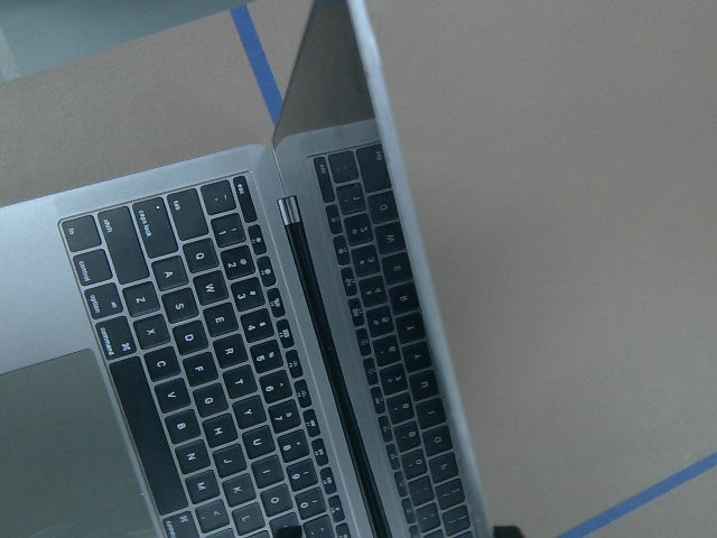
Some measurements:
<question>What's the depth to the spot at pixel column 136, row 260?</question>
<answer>Estimated at 263 mm.</answer>
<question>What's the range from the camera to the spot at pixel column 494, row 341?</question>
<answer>The depth is 353 mm.</answer>
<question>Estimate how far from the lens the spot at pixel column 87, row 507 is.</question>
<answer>270 mm.</answer>
